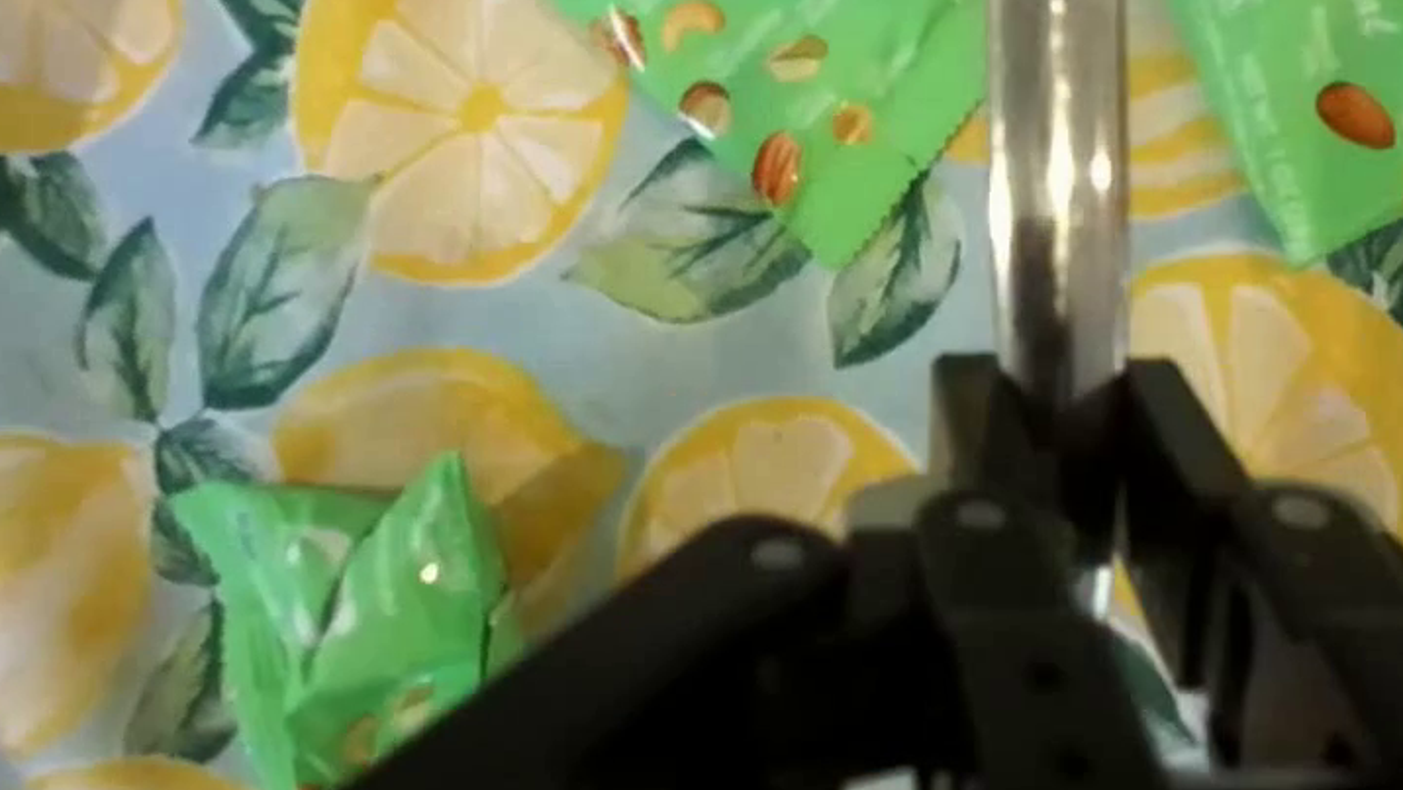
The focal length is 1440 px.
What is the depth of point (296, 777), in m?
0.280
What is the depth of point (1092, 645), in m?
0.101
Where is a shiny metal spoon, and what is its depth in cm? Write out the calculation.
Pixel: (1059, 71)
Opposite edges: (988, 80), (1127, 80)
Size in the image = 1127 − 988 = 139 px
Actual size ≈ 1.5 cm
Depth = focal length × actual size ÷ size in the image = 1440 × 1.5 ÷ 139 = 15.5 cm
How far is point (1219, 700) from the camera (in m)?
0.132
